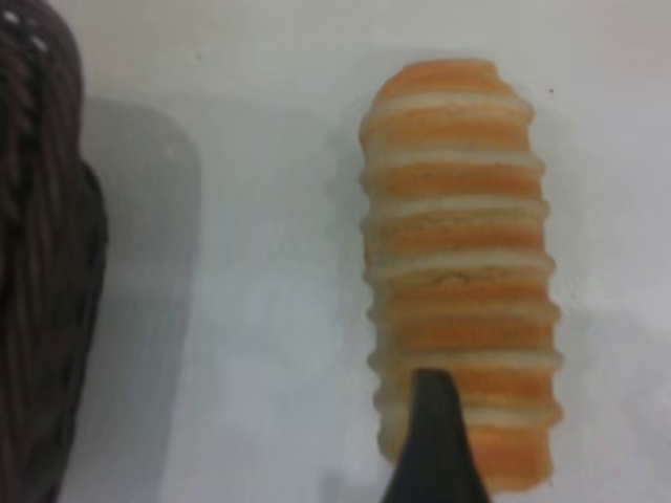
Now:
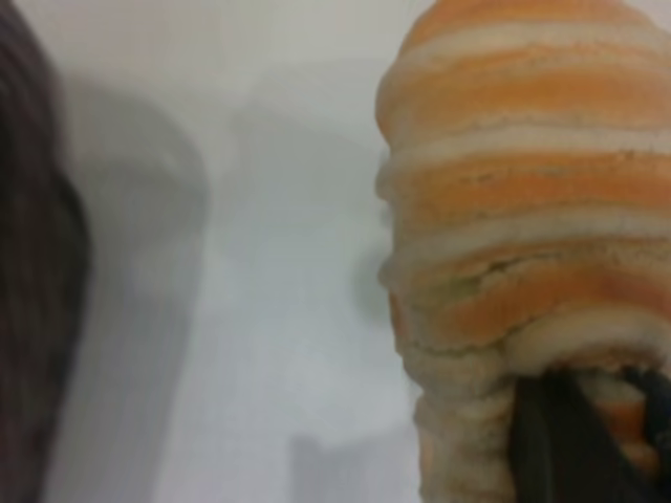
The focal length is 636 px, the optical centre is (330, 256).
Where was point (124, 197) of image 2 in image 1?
[130, 185]
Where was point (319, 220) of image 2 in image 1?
[295, 184]
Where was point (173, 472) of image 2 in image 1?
[194, 412]
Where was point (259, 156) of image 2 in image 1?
[239, 138]
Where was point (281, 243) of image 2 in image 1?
[266, 207]
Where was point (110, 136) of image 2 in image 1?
[115, 137]
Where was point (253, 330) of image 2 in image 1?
[250, 283]
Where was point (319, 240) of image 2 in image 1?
[297, 200]
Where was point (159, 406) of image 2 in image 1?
[177, 356]
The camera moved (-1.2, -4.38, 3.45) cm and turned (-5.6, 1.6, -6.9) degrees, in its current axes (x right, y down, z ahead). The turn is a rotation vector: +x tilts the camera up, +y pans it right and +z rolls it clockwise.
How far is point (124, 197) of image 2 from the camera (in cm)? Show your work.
In image 1: (130, 185)
Lens distortion: small
Corrected for the turn = (130, 185) rotated by (5.6, -1.6, 6.9) degrees = (121, 95)
Shift in y = 95 - 197 = -102 px
Pixels from centre = 95 - 256 = -161 px
Depth = (focal length * move down - pixels from centre * move ahead) / shift = (636 * (-4.38) - (-161) * 3.45) / (-102) = (-2785.68 - (-555.45)) / (-102) = -2230.23 / (-102) = 21.9 cm
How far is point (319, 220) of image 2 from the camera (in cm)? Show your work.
In image 1: (295, 184)
Lens distortion: small
Corrected for the turn = (295, 184) rotated by (5.6, -1.6, 6.9) degrees = (289, 115)
Shift in y = 115 - 220 = -105 px
Pixels from centre = 115 - 256 = -141 px
Depth = (focal length * move down - pixels from centre * move ahead) / shift = (636 * (-4.38) - (-141) * 3.45) / (-105) = (-2785.68 - (-486.45)) / (-105) = -2299.23 / (-105) = 21.9 cm
